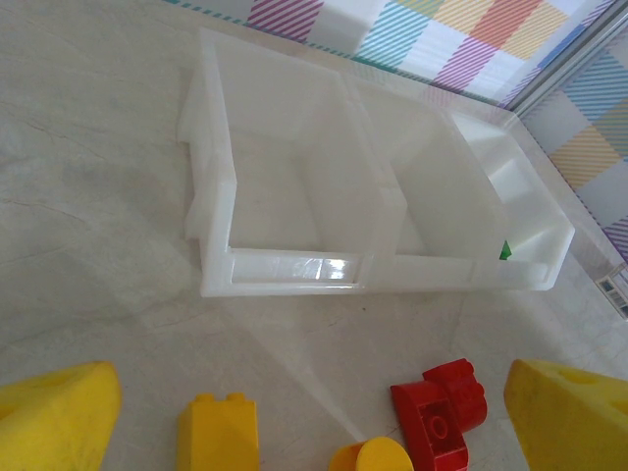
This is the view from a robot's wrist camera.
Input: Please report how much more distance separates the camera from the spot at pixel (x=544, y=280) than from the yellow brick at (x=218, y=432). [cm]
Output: 21.1 centimeters.
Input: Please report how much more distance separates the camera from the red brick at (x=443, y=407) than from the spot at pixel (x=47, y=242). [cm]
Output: 4.2 centimeters.
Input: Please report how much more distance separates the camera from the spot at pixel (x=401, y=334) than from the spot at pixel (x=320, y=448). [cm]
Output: 7.9 centimeters.
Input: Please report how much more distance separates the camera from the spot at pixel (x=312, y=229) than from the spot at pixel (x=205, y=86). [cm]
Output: 8.1 centimeters.
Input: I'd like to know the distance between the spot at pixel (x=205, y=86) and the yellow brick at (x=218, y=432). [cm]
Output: 19.5 centimeters.
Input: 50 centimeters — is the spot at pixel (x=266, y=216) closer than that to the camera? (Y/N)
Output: Y.
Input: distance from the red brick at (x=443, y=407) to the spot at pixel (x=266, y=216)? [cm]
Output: 18.6 centimeters.
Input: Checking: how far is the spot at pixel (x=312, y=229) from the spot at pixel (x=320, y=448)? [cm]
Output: 16.1 centimeters.
